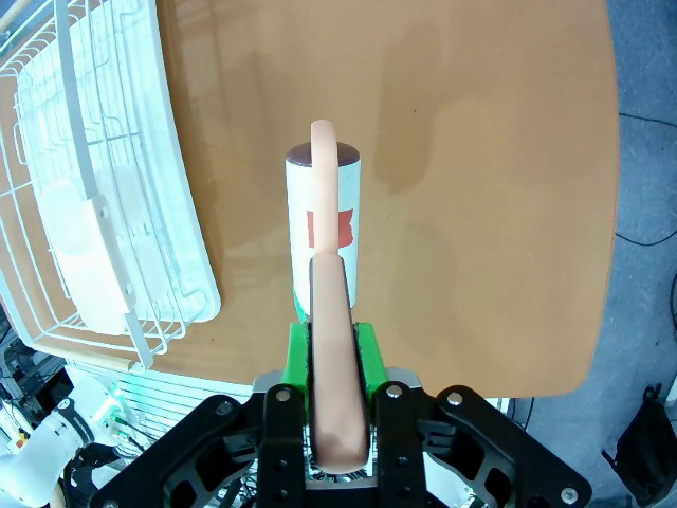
camera range to the point at <212, 316>	44.9 cm
the point at <473, 121> z distance from camera	31.1 cm
the point at <157, 200> z distance from camera	39.4 cm
the point at <424, 101> depth	31.5 cm
d(the point at <373, 57>, the point at <424, 101>)	6.0 cm
farthest of the point at <128, 312> and the point at <50, 320>	the point at <50, 320>
